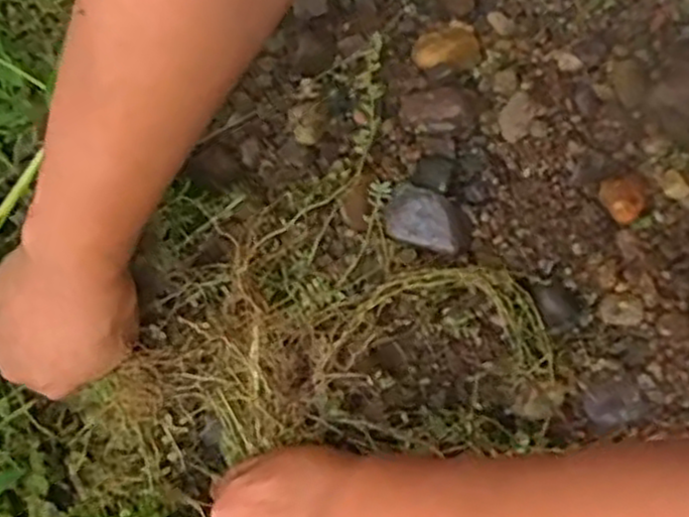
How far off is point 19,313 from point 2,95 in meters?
0.139

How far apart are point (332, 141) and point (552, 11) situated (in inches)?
6.74

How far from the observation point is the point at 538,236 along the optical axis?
0.498m

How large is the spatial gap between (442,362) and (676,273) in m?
0.155

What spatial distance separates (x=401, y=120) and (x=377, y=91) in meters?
0.025

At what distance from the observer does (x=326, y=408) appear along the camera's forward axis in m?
0.433

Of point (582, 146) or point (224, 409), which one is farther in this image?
point (582, 146)

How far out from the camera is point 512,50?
0.521 metres

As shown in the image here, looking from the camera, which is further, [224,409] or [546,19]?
[546,19]

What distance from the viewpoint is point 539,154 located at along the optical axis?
1.663 feet

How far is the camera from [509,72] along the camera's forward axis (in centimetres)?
51.1

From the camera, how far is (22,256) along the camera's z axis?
399 mm

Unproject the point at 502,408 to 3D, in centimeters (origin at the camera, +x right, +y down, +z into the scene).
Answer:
(9.5, 9.1, 47.8)

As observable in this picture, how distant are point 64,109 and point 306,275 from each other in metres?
0.194

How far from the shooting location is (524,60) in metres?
0.522

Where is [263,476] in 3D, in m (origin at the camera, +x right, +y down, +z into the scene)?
(-0.041, 0.111, 0.399)

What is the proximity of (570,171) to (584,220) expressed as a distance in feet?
0.107

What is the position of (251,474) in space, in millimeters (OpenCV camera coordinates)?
(-48, 111, 405)

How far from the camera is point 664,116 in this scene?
506mm

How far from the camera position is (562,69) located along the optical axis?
1.676ft

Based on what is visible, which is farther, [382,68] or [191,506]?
[382,68]
